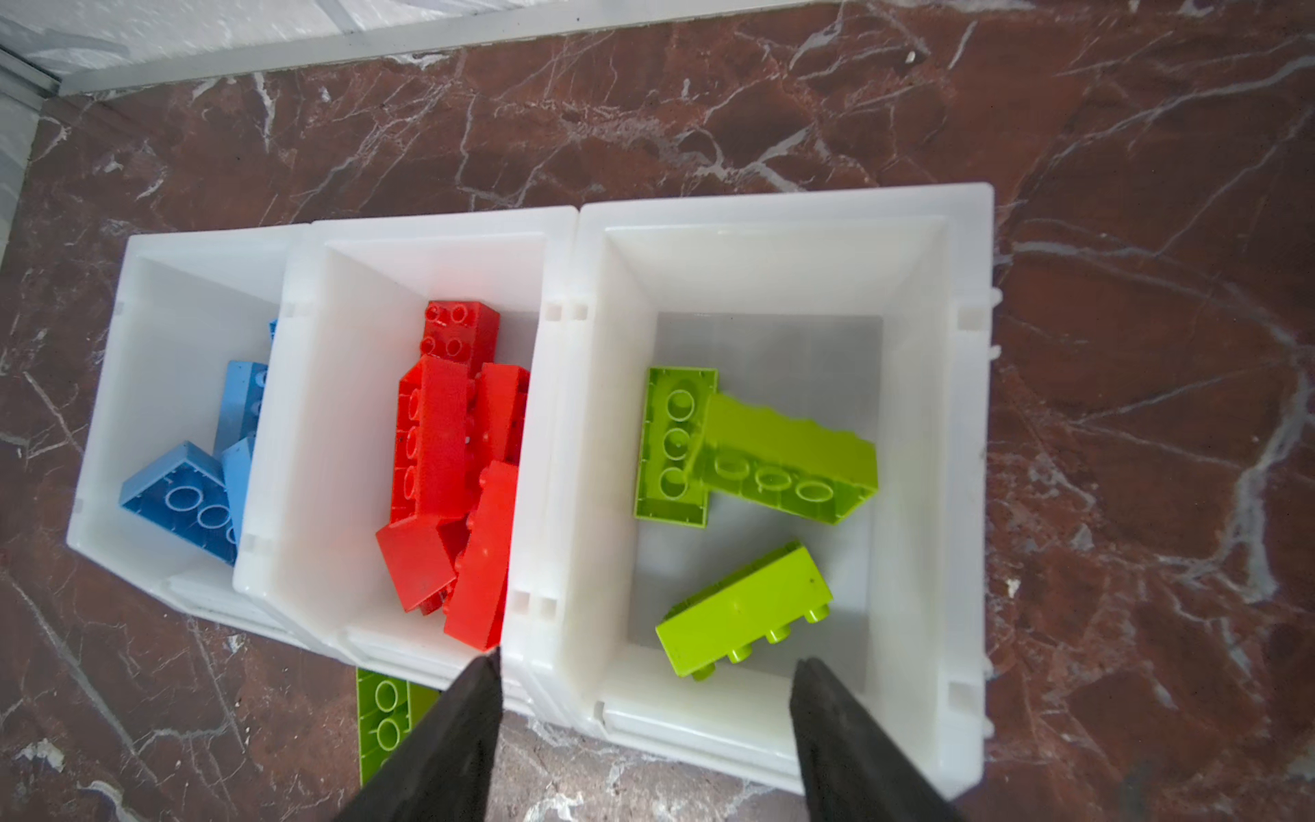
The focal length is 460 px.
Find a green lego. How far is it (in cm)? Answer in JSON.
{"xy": [746, 609], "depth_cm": 16.9}
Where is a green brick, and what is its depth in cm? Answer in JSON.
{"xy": [796, 466], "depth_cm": 16.7}
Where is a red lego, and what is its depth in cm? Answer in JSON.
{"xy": [477, 603], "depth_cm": 17.2}
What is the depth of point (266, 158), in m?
0.33
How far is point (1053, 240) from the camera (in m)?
0.18
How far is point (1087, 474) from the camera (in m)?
0.17
